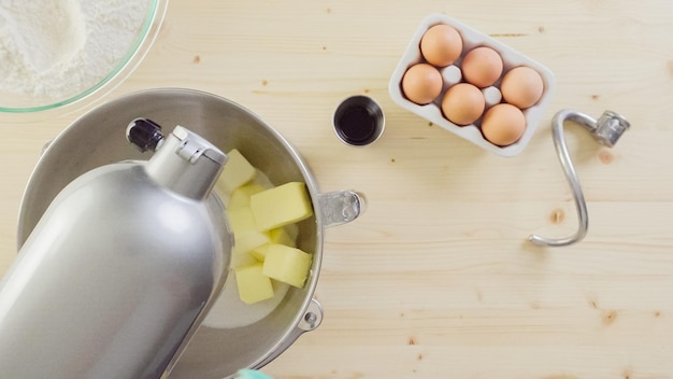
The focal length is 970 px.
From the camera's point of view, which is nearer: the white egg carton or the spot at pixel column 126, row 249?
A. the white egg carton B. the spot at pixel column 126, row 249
B
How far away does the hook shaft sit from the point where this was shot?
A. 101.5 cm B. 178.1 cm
A
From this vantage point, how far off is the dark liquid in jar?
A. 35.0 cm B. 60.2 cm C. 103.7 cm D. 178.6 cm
C
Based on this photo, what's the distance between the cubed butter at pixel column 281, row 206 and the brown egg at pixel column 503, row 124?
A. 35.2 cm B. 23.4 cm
B
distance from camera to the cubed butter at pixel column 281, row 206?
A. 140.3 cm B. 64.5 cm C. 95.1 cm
C
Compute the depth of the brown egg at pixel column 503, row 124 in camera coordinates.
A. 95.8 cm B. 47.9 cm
A
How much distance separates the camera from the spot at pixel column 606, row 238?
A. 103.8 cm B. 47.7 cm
A
